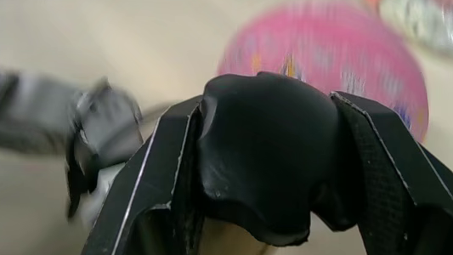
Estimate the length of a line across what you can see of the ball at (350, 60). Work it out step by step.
True size ≈ 14.8 cm
Edge pixels: (246, 25), (425, 85)
Size in pixels = √((425 − 246)² + (85 − 25)²) = 189 px
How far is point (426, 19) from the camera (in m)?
0.525
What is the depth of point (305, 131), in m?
0.074
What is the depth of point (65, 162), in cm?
34.2
